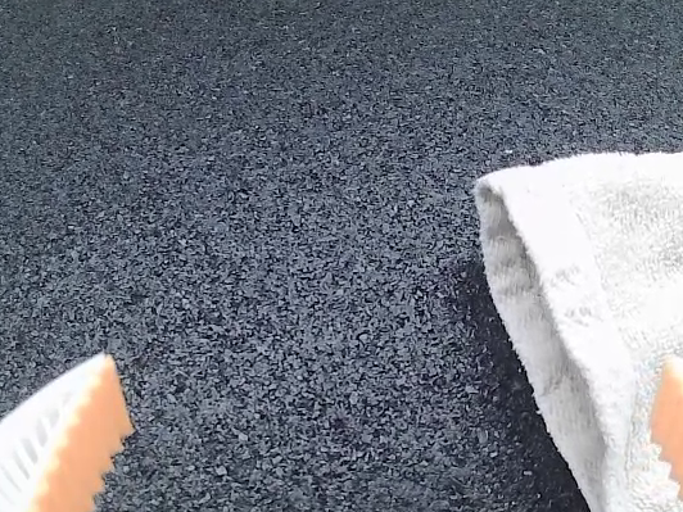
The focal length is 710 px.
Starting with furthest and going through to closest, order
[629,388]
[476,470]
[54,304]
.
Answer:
[54,304] → [476,470] → [629,388]

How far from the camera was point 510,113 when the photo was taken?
0.24 m

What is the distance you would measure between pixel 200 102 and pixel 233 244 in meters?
0.06

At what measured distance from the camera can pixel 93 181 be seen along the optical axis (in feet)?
0.73

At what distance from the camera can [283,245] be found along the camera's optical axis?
21.1 cm

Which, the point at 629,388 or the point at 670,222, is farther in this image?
the point at 670,222

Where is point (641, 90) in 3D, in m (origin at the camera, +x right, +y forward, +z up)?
(0.116, 0.249, 0.065)

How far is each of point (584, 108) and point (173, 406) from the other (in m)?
0.17

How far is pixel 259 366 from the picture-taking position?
0.19 meters

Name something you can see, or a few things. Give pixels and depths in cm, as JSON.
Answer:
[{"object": "towel", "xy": [670, 253], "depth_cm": 18.1}]

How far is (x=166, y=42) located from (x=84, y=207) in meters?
0.08

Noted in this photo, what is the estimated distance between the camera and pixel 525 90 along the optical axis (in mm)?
245

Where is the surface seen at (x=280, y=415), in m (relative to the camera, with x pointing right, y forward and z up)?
(-0.017, 0.184, -0.042)

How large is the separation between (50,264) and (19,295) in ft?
0.05

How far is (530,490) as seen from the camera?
0.17 meters

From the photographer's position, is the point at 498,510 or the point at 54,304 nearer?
the point at 498,510

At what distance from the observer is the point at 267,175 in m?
0.22

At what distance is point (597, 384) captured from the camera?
0.499ft
